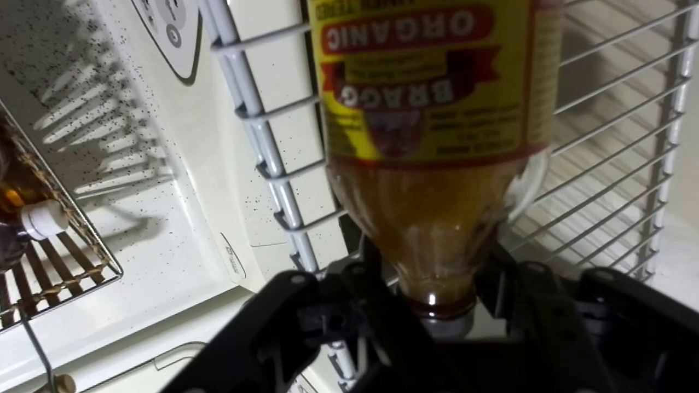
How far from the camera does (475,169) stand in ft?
0.348

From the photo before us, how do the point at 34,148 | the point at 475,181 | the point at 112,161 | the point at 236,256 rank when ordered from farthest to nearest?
1. the point at 236,256
2. the point at 112,161
3. the point at 34,148
4. the point at 475,181

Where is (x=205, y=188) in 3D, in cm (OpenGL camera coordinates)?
(-15.3, 0.9, -42.7)

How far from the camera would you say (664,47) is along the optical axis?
0.295 metres

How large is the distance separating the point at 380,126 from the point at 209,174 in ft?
1.100

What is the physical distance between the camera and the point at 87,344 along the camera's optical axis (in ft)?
1.511

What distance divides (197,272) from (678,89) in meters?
0.502

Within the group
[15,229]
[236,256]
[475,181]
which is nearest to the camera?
[475,181]

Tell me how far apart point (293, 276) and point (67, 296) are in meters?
0.329

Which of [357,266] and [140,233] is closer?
[357,266]

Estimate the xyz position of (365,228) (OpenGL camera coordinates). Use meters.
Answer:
(0.005, -0.010, -0.130)

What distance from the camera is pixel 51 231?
1.115 feet

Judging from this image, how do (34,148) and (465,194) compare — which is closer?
(465,194)

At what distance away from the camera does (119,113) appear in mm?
394

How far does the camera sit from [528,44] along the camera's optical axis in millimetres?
97

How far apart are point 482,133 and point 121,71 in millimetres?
388

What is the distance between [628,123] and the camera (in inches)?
13.21

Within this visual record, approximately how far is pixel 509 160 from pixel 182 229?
42.6 centimetres

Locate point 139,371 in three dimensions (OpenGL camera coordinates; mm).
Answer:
(-257, -215, -493)

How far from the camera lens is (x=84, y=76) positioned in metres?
0.371

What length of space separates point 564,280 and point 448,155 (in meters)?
0.063

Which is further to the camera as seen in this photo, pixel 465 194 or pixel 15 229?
pixel 15 229

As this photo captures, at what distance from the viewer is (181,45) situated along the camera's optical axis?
0.328 m
